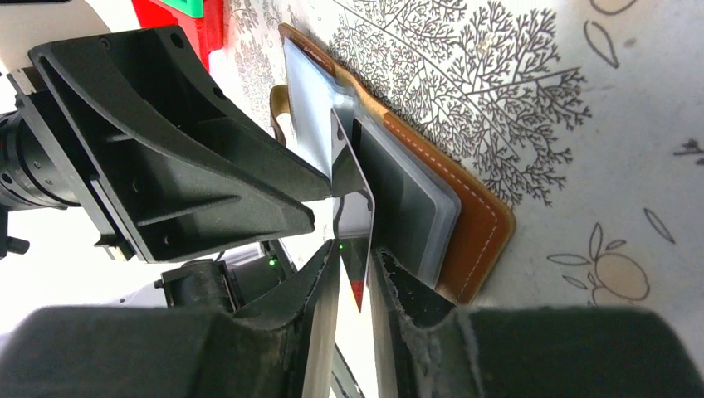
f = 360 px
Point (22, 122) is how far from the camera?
~17.2 centimetres

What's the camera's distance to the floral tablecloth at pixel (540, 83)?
~7.4 centimetres

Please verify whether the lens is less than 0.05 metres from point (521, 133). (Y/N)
N

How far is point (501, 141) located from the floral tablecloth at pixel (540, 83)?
~1.7 centimetres

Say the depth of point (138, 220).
~16.0 centimetres

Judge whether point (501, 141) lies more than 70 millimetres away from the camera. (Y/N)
Y

